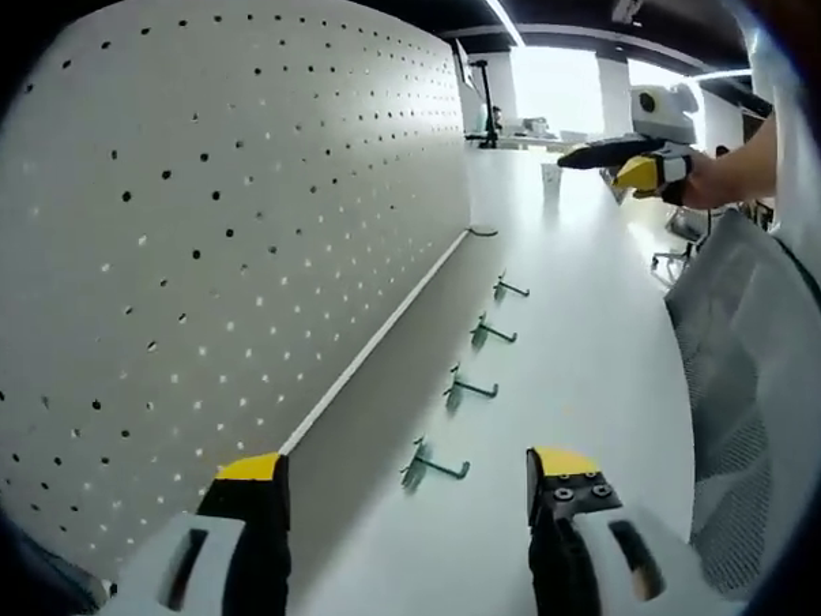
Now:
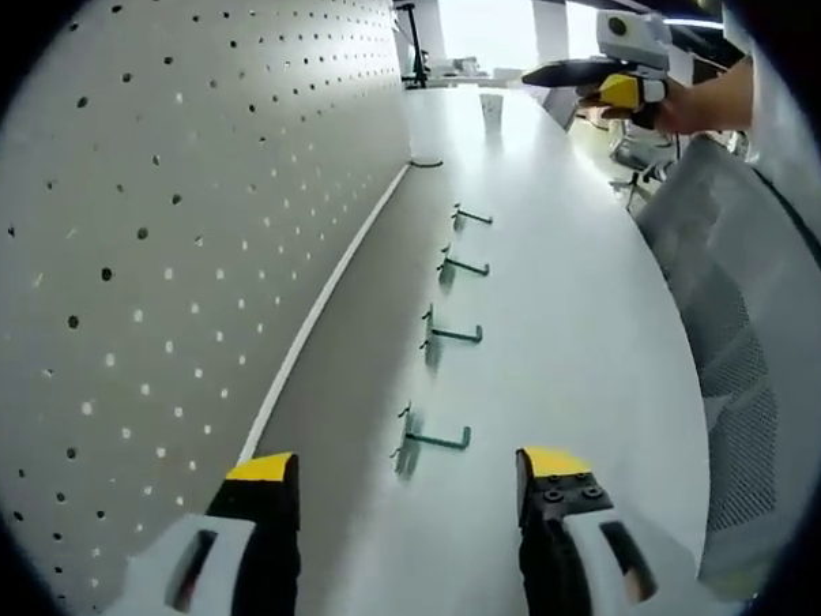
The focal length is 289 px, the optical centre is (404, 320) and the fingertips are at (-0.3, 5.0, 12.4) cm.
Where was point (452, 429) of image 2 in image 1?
[455, 462]
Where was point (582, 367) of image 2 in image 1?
[580, 429]
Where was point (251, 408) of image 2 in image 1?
[280, 432]
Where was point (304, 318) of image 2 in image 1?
[345, 367]
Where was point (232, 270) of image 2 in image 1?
[272, 301]
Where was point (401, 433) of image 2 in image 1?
[412, 456]
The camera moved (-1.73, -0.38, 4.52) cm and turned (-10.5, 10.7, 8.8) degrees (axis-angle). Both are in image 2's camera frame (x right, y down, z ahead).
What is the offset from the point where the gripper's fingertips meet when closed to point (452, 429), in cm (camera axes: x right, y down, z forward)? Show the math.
Same point in image 1: (455, 462)
Lens distortion: too large to triangulate
Depth ~ 17.0 cm
Right of the camera ~ 3.0 cm
Down from the camera ~ 6.8 cm
Offset = (right, down, depth) - fingertips = (3.0, 6.8, 17.0) - (-0.3, 5.0, 12.4) = (3.3, 1.8, 4.6) cm
Between the fingers? no
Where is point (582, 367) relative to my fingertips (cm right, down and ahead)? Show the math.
Same point in image 1: (580, 429)
Lens distortion: too large to triangulate
Depth ~ 18.1 cm
Right of the camera ~ 13.0 cm
Down from the camera ~ 3.4 cm
Offset = (right, down, depth) - fingertips = (13.0, 3.4, 18.1) - (-0.3, 5.0, 12.4) = (13.3, -1.6, 5.7) cm
Between the fingers? no
